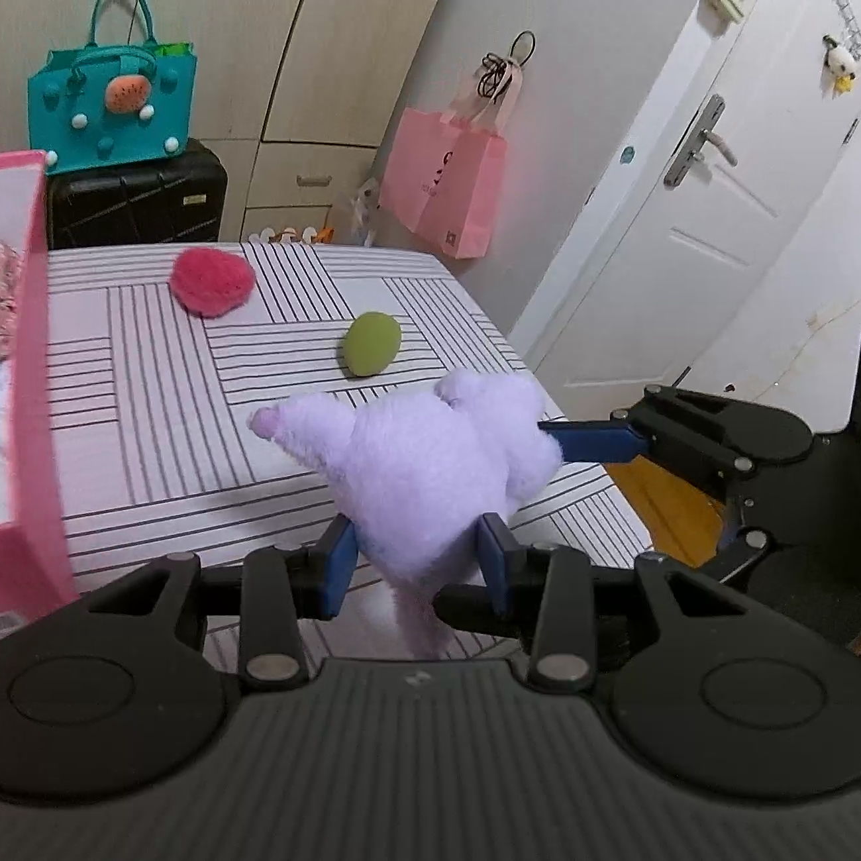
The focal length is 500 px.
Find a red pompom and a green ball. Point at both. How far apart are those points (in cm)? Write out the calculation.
Red pompom: at (211, 282), depth ~ 32.6 cm
Green ball: at (369, 345), depth ~ 34.7 cm
Gap across the image ~ 12.3 cm
Depth gap = 34.7 - 32.6 = 2.1 cm
Straight-line distance = sqrt(gap across the image**2 + depth gap**2) = sqrt(12.3**2 + 2.1**2) = 12.5 cm
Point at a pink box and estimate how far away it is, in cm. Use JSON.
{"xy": [5, 575], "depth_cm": 10.8}
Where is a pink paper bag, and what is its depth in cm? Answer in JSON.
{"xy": [443, 175], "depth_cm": 94.8}
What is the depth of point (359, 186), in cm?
127.5
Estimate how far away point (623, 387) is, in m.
1.44
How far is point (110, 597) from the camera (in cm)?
7.3
